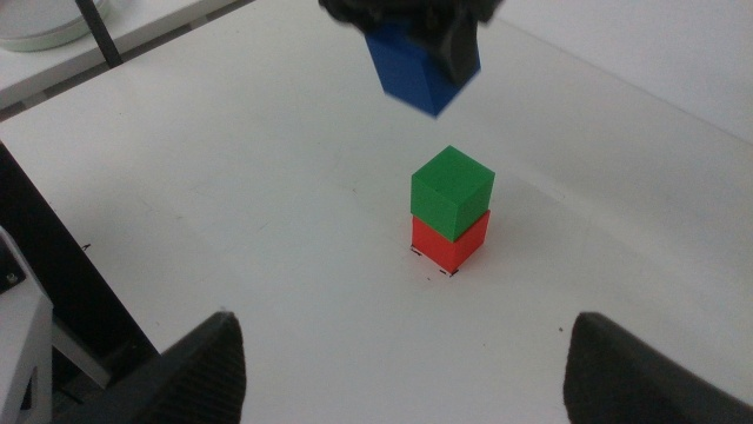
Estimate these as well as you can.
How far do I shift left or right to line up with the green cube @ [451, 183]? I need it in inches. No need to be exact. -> right by 2 inches
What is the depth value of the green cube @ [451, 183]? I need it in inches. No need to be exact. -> around 17 inches
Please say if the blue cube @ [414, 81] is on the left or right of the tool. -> right
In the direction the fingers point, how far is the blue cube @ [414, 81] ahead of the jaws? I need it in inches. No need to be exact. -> around 9 inches
